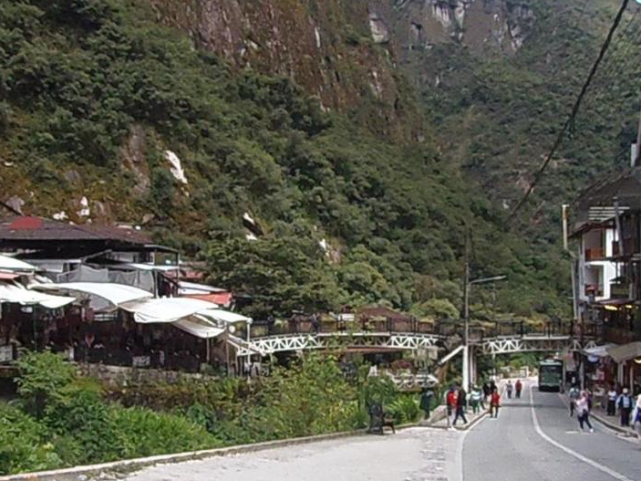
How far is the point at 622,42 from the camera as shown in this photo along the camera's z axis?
30.6 metres

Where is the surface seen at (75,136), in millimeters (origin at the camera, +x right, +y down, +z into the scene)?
(-14415, -6089, 53035)

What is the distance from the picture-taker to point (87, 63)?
191 feet

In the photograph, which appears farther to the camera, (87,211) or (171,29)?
(171,29)

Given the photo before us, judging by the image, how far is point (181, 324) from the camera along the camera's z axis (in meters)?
28.7

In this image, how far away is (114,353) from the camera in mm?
25353

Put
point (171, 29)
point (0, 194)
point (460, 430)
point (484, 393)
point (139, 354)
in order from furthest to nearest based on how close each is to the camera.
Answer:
point (171, 29), point (484, 393), point (0, 194), point (460, 430), point (139, 354)

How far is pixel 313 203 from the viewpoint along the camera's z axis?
80151 mm

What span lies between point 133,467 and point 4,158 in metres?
40.7

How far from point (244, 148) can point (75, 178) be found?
21407mm

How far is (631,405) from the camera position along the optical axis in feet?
113

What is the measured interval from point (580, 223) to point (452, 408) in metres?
28.1

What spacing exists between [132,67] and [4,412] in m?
47.5

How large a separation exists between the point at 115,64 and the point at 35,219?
2807cm

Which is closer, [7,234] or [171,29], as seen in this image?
[7,234]

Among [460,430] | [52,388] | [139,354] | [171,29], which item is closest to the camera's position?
[52,388]

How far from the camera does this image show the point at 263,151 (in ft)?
259

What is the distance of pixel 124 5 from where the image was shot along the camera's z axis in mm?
66592

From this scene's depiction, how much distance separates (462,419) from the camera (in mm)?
36444

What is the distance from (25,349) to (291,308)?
29.4m

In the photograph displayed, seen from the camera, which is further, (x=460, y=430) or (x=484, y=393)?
(x=484, y=393)

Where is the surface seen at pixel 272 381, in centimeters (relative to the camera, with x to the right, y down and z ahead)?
(-147, 429, 2719)

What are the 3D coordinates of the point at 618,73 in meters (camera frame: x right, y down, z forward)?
(9.99, -5.57, 31.10)
